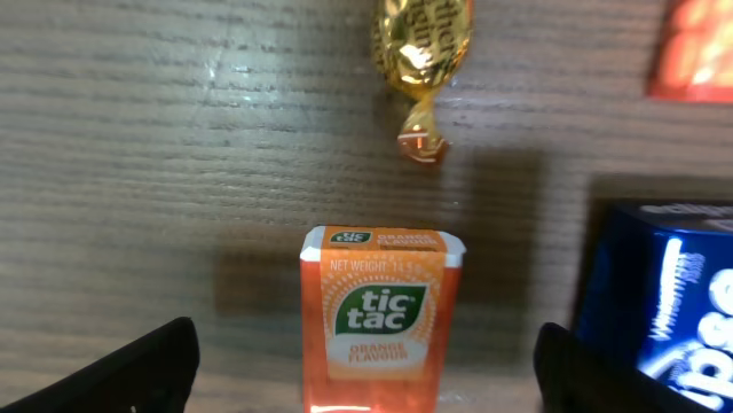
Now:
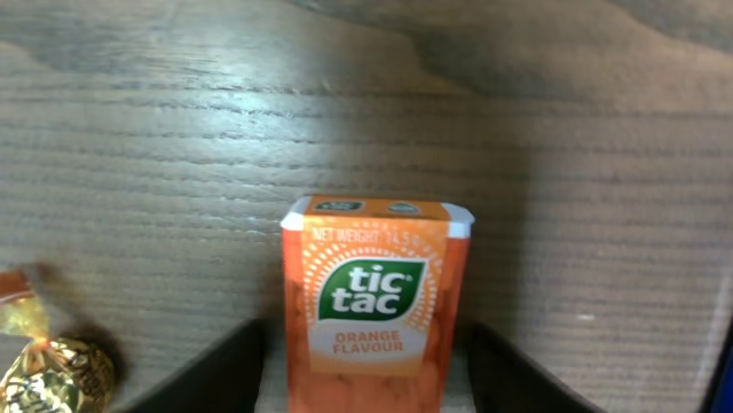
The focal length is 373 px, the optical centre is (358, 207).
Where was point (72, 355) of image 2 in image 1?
out of view
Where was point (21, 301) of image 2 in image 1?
out of view
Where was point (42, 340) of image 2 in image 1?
out of view
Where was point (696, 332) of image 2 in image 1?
out of view
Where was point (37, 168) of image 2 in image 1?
out of view
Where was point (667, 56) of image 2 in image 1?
out of view
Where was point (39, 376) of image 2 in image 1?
out of view
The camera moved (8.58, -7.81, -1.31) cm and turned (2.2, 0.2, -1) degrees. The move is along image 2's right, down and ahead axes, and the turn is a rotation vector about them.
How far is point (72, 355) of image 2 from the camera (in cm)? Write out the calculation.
Same point in image 1: out of view, so can't triangulate
Depth by eye ≈ 8.8 cm
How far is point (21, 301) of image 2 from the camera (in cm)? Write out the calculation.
Same point in image 1: out of view, so can't triangulate
Depth by eye ≈ 8.8 cm
